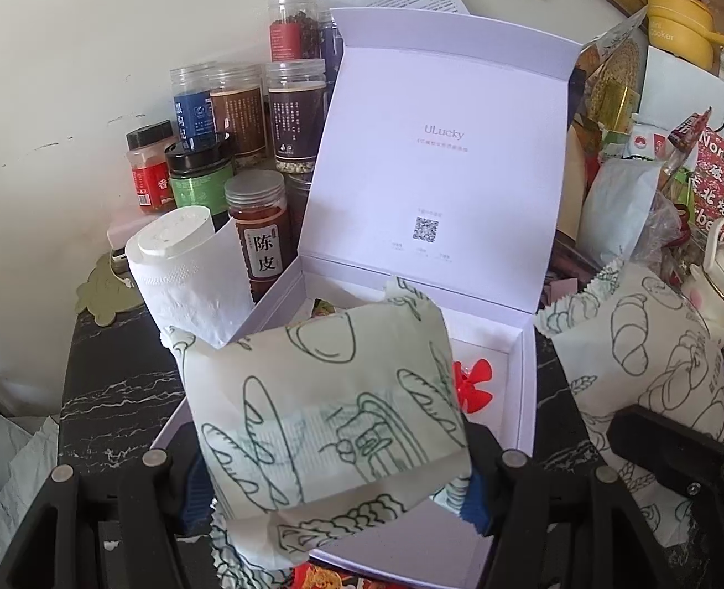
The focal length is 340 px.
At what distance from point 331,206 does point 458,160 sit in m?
0.122

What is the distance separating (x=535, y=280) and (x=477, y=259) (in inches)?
2.16

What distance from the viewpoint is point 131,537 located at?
0.041 m

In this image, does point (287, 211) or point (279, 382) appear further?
point (287, 211)

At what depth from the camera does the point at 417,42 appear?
0.832ft

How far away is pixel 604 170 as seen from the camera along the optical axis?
0.370 meters

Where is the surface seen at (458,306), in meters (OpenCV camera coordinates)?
(0.085, 0.011, 0.292)

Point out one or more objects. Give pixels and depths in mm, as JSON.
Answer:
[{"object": "bread packet", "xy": [324, 414], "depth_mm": 70}, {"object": "dark marbled counter", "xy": [114, 398], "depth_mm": 244}, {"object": "open white box", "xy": [524, 376], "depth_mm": 242}]

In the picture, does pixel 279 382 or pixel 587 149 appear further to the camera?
pixel 587 149

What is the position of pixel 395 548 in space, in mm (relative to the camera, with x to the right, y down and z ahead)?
(26, 168, 179)

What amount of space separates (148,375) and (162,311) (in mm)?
94

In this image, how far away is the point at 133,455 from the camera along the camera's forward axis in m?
0.209

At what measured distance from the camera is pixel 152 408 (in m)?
0.244

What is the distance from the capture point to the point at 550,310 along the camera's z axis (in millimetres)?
87

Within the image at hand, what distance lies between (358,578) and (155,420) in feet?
0.675

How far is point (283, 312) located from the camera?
0.994 ft

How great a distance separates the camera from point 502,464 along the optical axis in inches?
2.83

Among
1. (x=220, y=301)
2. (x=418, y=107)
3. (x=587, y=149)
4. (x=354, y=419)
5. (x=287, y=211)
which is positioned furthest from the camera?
(x=587, y=149)
